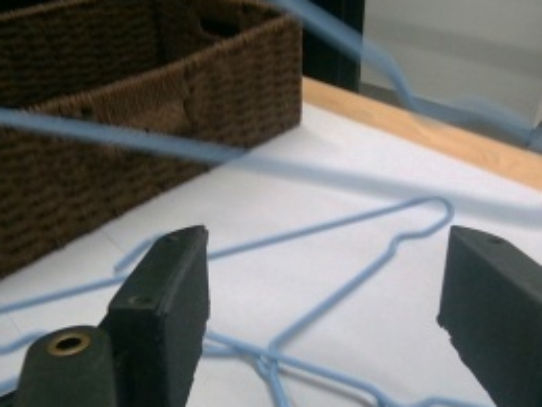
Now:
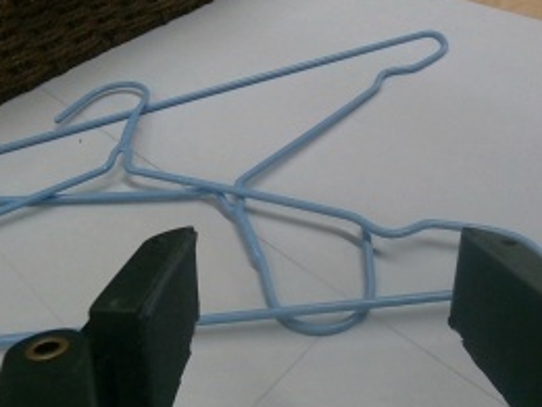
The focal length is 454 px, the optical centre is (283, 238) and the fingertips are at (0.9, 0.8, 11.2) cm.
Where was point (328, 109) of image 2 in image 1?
[349, 272]
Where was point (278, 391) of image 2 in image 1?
out of view
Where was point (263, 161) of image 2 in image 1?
[293, 324]
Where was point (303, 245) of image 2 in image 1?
out of view
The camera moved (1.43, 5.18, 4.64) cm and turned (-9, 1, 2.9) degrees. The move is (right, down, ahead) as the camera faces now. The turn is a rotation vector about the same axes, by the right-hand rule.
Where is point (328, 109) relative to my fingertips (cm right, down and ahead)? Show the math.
In image 1: (349, 272)
Lens distortion: small
With the camera's turn undone = (349, 272) rotated by (9, -1, -2.9) degrees = (341, 197)
Parallax in y = 197 - 109 = 88 px
Pixels from centre = 197 - 238 = -41 px
Depth = (focal length * move down - pixels from centre * move ahead) / parallax = (454 * 5.18 - (-41) * 4.64) / 88 = (2351.72 - (-190.24)) / 88 = 2541.96 / 88 = 28.9 cm
Right of the camera = (x - centre x) * depth / focal length = (328 - 283) * 28.9 / 454 = 2.9 cm
Down from the camera = (y - centre y) * depth / focal length = (109 - 238) * 28.9 / 454 = -8.2 cm
Offset = (right, down, depth) - fingertips = (2.9, -8.2, 28.9) - (0.9, 0.8, 11.2) = (2.0, -9.0, 17.7) cm
Between the fingers? no
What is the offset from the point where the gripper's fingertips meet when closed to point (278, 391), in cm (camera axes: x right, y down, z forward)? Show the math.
In image 1: out of view, so can't triangulate
Estimated depth ≈ 17.5 cm
Right of the camera = (x - centre x) * depth / focal length = (278 - 283) * 17.5 / 454 = -0.2 cm
Down from the camera = (y - centre y) * depth / focal length = (391 - 238) * 17.5 / 454 = 5.9 cm
Offset = (right, down, depth) - fingertips = (-0.2, 5.9, 17.5) - (0.9, 0.8, 11.2) = (-1.1, 5.1, 6.3) cm
Between the fingers? no
